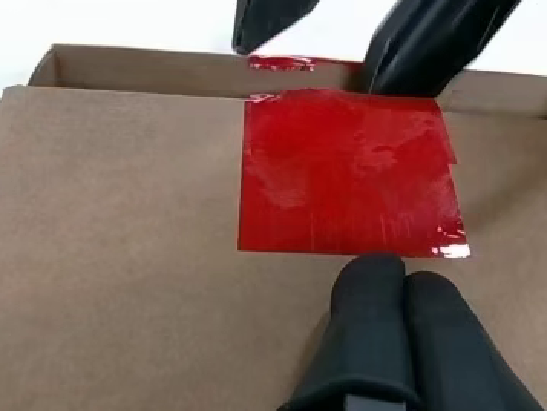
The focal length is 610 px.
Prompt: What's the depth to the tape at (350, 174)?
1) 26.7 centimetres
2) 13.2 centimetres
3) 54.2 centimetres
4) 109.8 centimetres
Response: 2) 13.2 centimetres

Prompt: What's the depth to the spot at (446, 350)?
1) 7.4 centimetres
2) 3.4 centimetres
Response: 1) 7.4 centimetres

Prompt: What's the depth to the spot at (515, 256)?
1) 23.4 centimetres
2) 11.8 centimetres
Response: 2) 11.8 centimetres

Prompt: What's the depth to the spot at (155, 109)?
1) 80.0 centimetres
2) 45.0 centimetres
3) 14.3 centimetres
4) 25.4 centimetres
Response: 3) 14.3 centimetres

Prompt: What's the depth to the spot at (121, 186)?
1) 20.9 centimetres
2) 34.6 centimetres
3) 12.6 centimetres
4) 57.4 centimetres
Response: 3) 12.6 centimetres

